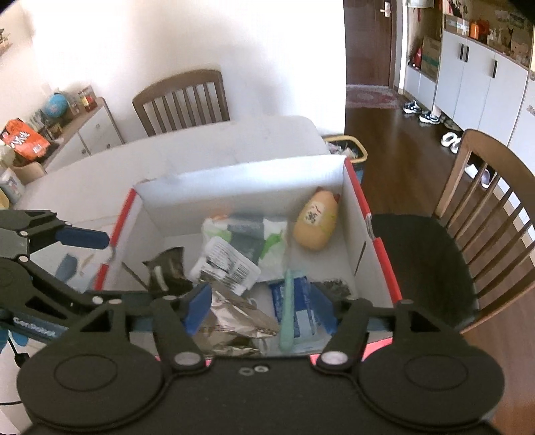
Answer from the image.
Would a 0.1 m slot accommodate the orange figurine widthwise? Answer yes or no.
yes

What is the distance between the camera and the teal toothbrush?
Estimated at 0.262 m.

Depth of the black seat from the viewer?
Maybe 0.615 m.

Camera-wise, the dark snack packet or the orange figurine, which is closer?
The dark snack packet is nearer.

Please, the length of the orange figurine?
It's 0.077 m long.

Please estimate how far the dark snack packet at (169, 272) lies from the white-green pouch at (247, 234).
Somewhere around 0.102 m.

